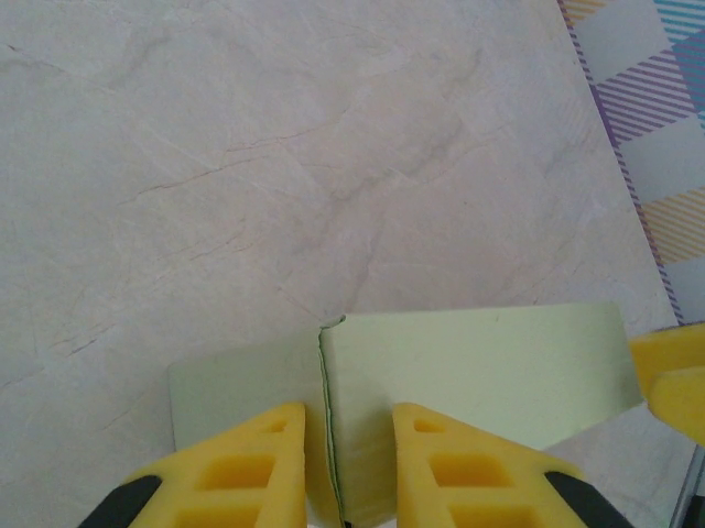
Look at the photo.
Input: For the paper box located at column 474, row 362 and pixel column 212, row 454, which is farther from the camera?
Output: the paper box located at column 474, row 362
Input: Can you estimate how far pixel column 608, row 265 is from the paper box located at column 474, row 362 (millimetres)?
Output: 401 millimetres
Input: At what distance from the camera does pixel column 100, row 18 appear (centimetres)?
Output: 17.6 centimetres
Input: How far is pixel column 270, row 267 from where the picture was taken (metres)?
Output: 0.198 metres
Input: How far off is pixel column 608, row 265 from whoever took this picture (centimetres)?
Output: 43.7 centimetres
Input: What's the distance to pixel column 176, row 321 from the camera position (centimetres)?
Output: 16.7 centimetres
